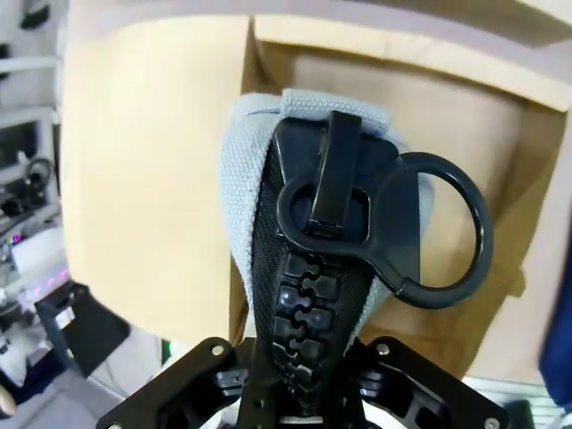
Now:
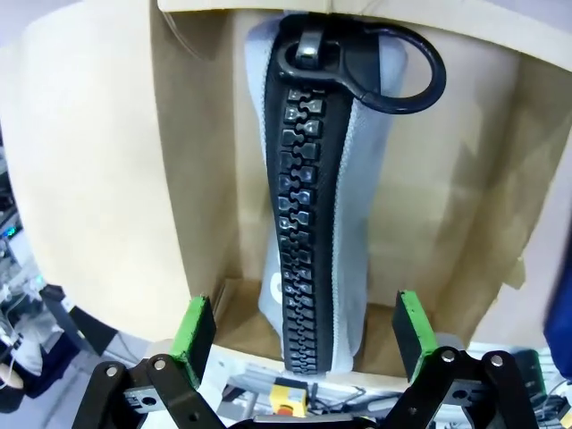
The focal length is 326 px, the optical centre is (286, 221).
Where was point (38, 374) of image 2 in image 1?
[20, 384]
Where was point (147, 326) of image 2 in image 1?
[173, 323]
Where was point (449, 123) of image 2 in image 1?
[463, 165]
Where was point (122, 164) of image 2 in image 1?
[194, 160]
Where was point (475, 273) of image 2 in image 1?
[481, 295]
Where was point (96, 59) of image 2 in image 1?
[190, 67]
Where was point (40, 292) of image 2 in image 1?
[35, 304]
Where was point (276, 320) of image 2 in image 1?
hidden
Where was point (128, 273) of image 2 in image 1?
[169, 266]
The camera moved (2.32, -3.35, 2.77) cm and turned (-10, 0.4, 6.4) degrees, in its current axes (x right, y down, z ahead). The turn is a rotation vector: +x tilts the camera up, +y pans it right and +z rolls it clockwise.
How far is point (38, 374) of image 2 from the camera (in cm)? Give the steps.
Match in image 1: (20, 384)
Lens distortion: too large to triangulate
Depth by eye ≈ 167.6 cm
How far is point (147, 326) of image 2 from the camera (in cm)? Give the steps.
Match in image 1: (173, 323)
Lens distortion: too large to triangulate
Depth by eye ≈ 23.4 cm
